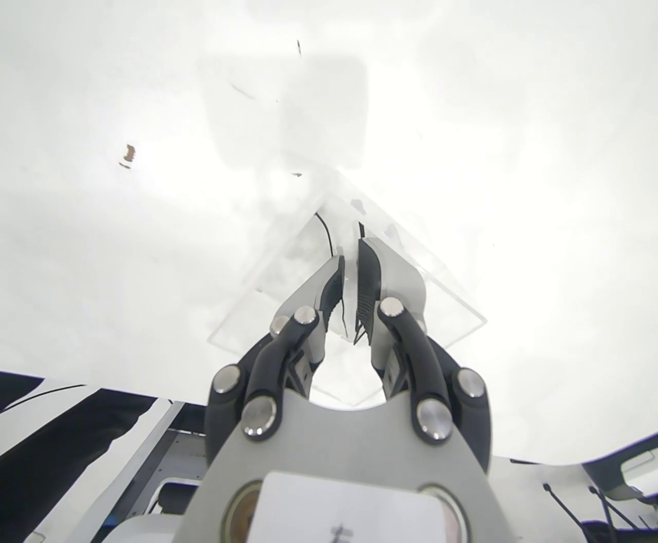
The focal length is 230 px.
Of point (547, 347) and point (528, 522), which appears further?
point (528, 522)

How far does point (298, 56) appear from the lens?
0.089 meters

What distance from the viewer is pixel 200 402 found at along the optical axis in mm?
208

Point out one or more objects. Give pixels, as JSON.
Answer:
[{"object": "clear plate", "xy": [441, 303]}, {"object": "thin black zip tie", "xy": [330, 242]}]

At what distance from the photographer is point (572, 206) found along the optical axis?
4.77 inches

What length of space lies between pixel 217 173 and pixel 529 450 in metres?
0.419

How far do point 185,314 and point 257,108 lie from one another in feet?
0.454

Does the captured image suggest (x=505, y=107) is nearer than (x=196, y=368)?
Yes

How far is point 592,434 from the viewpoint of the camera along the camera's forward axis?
0.252 m

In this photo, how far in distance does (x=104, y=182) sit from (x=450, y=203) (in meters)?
0.173

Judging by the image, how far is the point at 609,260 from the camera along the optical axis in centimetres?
13.8

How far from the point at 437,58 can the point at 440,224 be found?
72mm

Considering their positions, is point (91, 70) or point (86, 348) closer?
point (91, 70)

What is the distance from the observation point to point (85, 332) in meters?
0.162

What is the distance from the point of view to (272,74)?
9.2cm

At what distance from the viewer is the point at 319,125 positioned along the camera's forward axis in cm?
10.1

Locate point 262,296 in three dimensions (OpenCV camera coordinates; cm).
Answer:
(-5.6, 2.8, 14.9)

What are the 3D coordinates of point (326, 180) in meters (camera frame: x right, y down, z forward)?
(-0.011, -0.036, 0.113)
